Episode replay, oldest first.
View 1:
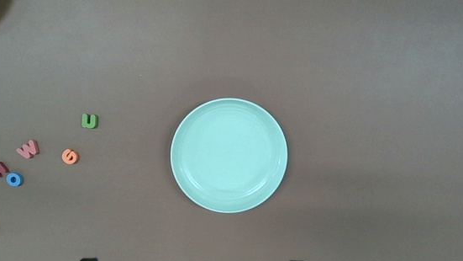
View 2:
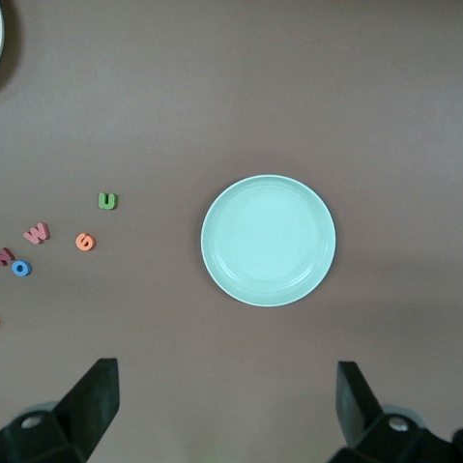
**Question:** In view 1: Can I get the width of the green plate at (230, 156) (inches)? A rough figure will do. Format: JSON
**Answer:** {"estimate_in": 8}

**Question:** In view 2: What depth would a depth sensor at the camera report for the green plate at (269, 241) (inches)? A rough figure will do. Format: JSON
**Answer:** {"estimate_in": 22}

